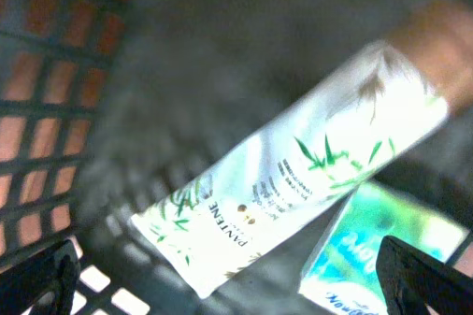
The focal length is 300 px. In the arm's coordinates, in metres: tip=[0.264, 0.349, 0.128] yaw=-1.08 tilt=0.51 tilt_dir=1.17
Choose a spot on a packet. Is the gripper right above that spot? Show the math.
Packet: pixel (381, 212)
Where the gripper would land: (273, 201)
Offset right in the picture ≈ 0.053 m
Offset up in the picture ≈ 0.000 m
Picture right, in the arm's axes = (cos(yaw), sin(yaw)) = (cos(-1.08), sin(-1.08)) = (0.471, -0.882)
Picture up, in the arm's axes = (-sin(yaw), cos(yaw)) = (0.882, 0.471)
Move = offset right × picture right + offset up × picture up = 0.053 × (0.471, -0.882) + 0.000 × (0.882, 0.471) = (0.025, -0.047) m
New position = tip + move = (0.264, 0.349) + (0.025, -0.047) = (0.289, 0.302) m
Distance to move = √(0.025² + (-0.047)²) = 0.053 m
Lined up (within 0.02 m)? 0.053 ≥ 0.02, so no
